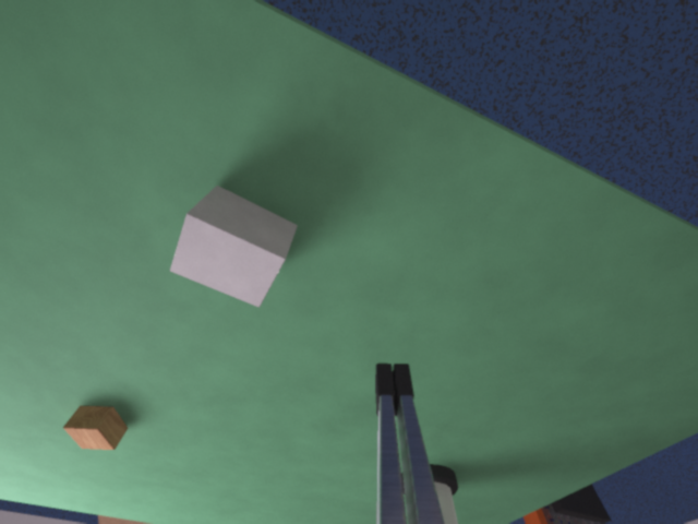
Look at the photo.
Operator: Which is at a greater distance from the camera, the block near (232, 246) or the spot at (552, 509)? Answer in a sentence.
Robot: Between the block near (232, 246) and the spot at (552, 509), the greater distance from the camera belongs to the spot at (552, 509).
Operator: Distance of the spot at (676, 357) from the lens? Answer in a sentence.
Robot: Along the camera's viewing axis, the spot at (676, 357) is 33 cm out.
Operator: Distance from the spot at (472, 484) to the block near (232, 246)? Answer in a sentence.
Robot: Between the block near (232, 246) and the spot at (472, 484), the distance is 57 cm.
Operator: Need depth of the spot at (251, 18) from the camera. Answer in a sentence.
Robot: Relative to the camera, the spot at (251, 18) sits at a depth of 18 cm.
